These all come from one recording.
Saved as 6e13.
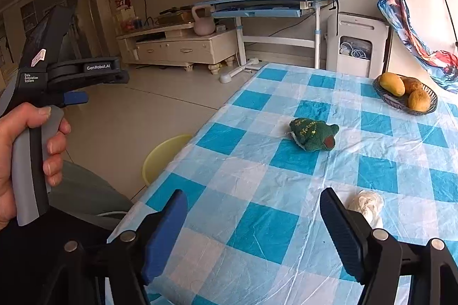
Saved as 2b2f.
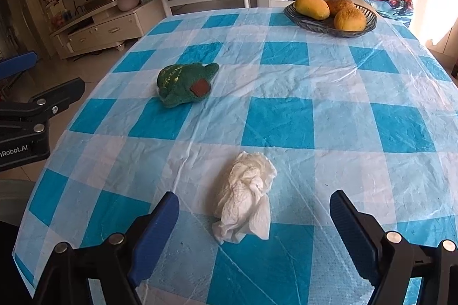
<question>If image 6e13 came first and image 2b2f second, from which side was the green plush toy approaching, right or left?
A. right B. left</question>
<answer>A. right</answer>
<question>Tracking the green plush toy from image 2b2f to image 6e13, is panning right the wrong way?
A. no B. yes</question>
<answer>A. no</answer>
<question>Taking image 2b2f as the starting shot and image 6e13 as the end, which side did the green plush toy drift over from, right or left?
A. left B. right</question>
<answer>A. left</answer>
